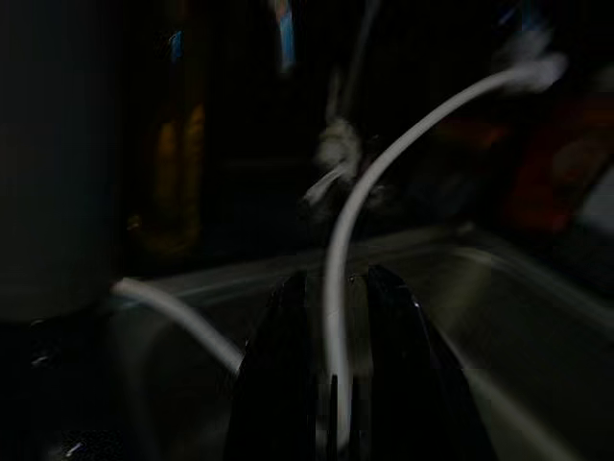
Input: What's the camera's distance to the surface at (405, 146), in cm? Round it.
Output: It's about 30 cm away.
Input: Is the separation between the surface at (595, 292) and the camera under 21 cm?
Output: Nope
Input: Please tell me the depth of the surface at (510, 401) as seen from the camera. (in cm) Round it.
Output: 52 cm, roughly.
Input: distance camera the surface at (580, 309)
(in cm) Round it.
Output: About 46 cm from the camera.
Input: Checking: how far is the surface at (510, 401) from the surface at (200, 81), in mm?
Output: roughly 535 mm
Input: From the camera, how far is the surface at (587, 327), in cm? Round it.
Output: Approximately 46 cm.
